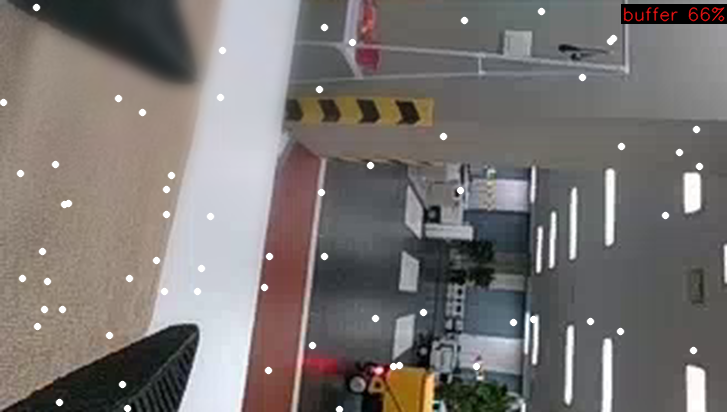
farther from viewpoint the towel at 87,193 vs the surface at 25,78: towel at 87,193
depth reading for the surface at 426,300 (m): 9.89
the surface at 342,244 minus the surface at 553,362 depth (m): -5.33
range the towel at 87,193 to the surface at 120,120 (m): 0.05
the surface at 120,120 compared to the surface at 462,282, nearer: surface at 120,120
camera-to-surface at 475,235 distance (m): 14.48
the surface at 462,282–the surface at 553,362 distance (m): 5.23
